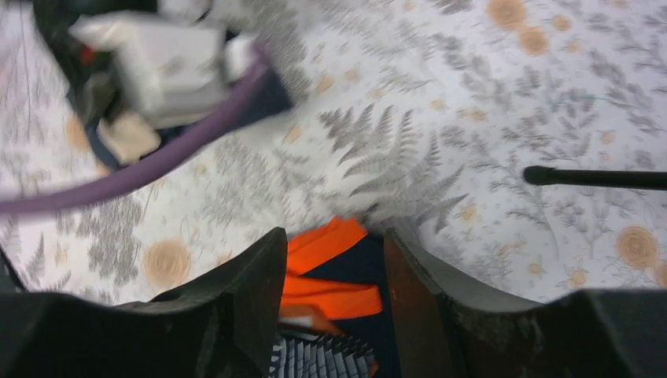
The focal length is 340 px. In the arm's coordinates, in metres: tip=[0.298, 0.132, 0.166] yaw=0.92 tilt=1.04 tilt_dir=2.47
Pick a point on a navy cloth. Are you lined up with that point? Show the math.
Navy cloth: pixel (355, 267)
Where the gripper would land, going straight down: (332, 240)
Error right in the image ≈ 0.017 m
Error up in the image ≈ -0.020 m
Image right, in the arm's axes = (cos(yaw), sin(yaw)) = (cos(0.92), sin(0.92)) = (0.606, 0.796)
Image up, in the arm's axes = (-sin(yaw), cos(yaw)) = (-0.796, 0.606)
Move = error right · image right + error up · image up = 0.017 · (0.606, 0.796) + (-0.020) · (-0.796, 0.606) = (0.026, 0.001) m
New position = tip + move = (0.298, 0.132) + (0.026, 0.001) = (0.324, 0.133) m
Length of the move = √(0.026² + 0.001²) = 0.026 m
Lined up (within 0.02 m)? 0.026 ≥ 0.02, so no
